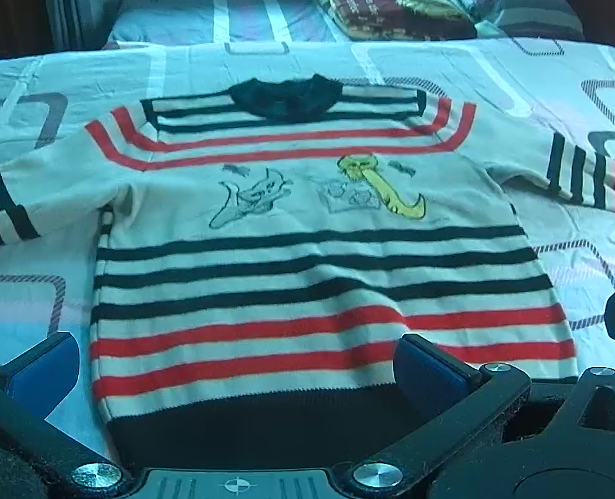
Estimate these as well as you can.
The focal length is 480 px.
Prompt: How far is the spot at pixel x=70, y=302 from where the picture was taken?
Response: 38.7 cm

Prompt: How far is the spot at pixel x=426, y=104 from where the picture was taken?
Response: 64.6 cm

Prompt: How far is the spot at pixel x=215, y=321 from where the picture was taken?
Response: 38.1 cm

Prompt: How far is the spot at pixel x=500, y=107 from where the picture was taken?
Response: 67.3 cm

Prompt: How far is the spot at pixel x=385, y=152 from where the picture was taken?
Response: 56.2 cm

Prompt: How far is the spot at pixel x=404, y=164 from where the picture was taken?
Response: 55.1 cm

